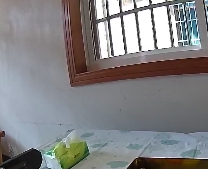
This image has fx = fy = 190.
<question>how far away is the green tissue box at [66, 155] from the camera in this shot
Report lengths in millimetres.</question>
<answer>Roughly 574mm</answer>
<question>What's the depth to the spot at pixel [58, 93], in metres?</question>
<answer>Roughly 1.274m</answer>
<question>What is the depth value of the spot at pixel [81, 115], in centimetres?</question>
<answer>Roughly 116.8cm</answer>
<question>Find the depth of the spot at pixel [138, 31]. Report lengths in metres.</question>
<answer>Roughly 1.120m</answer>
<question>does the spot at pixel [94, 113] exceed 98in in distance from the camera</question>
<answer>No</answer>
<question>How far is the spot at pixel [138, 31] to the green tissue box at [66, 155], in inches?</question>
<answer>Roughly 32.6in</answer>
